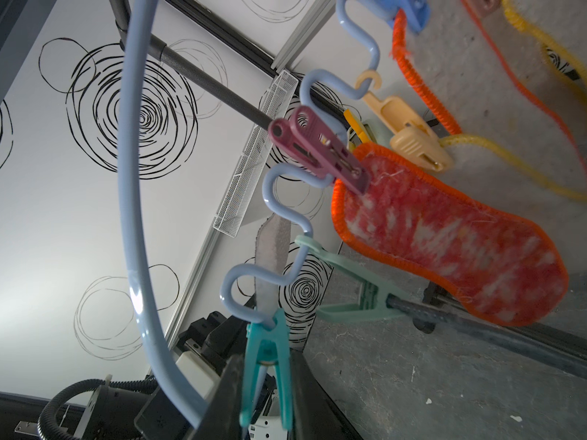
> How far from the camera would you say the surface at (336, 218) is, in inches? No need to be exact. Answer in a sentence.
The surface at (336, 218) appears at a camera distance of 6 in.
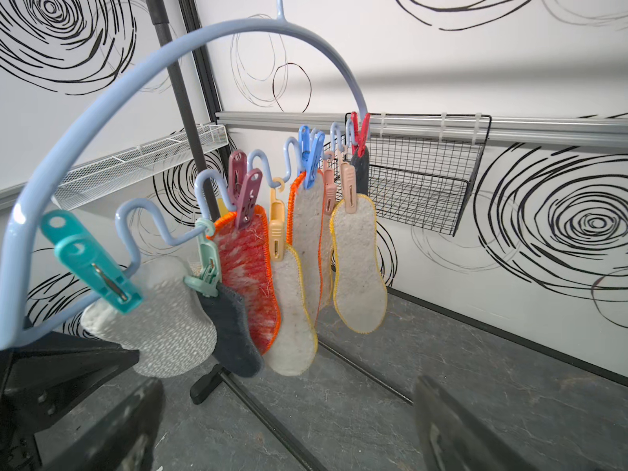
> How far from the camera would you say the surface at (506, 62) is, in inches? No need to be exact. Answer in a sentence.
The surface at (506, 62) appears at a camera distance of 17 in.
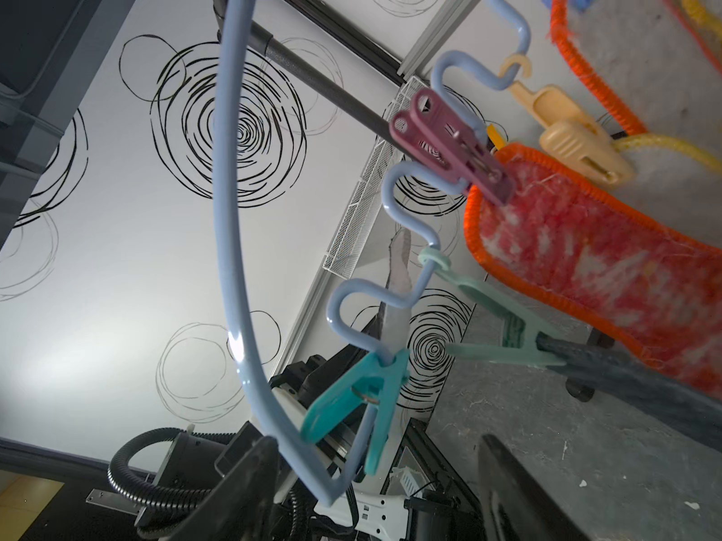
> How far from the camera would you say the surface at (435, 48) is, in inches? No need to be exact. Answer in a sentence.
The surface at (435, 48) appears at a camera distance of 25 in.
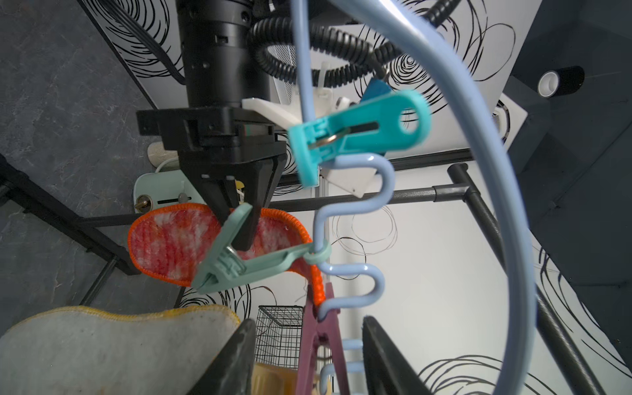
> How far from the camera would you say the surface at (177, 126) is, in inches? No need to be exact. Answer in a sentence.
The surface at (177, 126) appears at a camera distance of 5 in.
